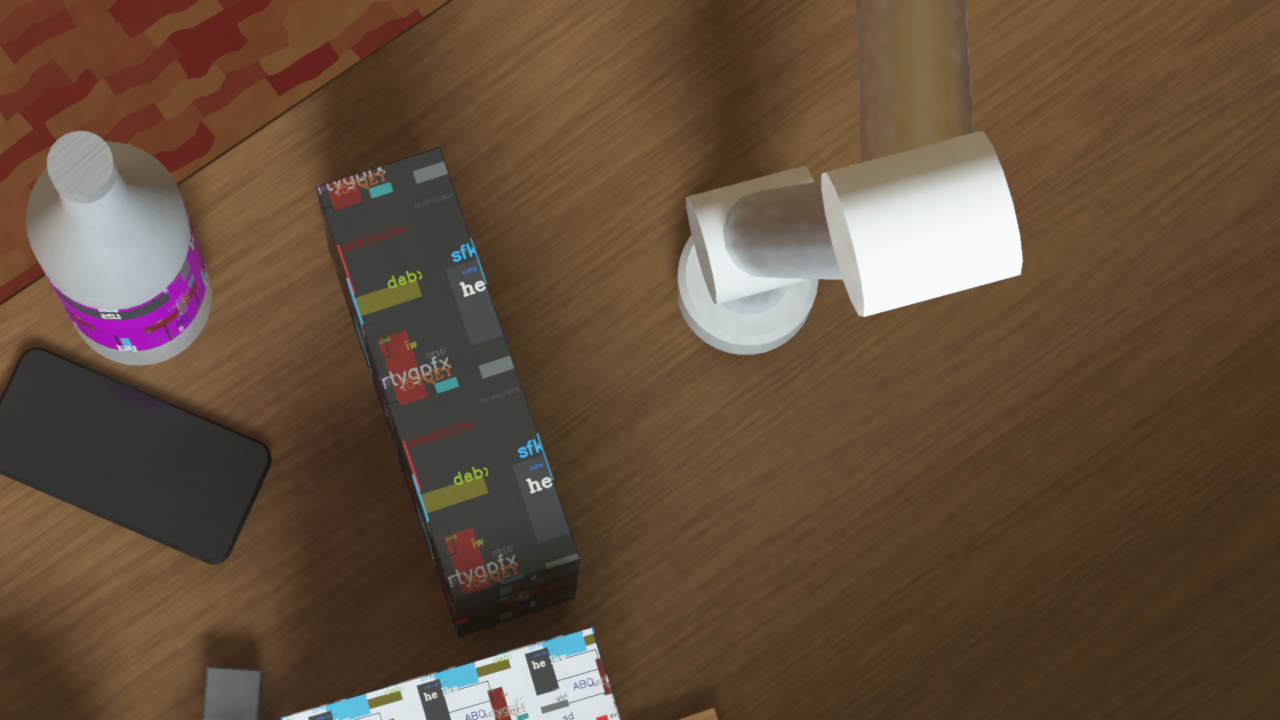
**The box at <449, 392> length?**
~0.25 metres

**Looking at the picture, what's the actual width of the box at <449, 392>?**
~0.07 metres

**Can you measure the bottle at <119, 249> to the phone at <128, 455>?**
~0.22 metres

